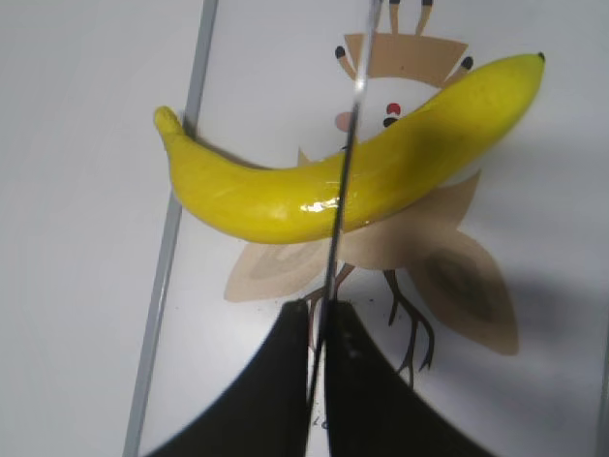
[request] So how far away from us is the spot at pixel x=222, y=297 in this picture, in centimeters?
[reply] Approx. 24.3 centimeters
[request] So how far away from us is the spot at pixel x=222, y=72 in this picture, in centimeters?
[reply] Approx. 25.0 centimeters
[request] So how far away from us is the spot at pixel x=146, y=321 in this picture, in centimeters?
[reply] Approx. 25.1 centimeters
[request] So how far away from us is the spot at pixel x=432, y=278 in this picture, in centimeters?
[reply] Approx. 22.5 centimeters
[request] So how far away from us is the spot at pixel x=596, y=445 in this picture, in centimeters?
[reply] Approx. 21.1 centimeters
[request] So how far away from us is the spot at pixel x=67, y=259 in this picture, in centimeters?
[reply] Approx. 26.6 centimeters
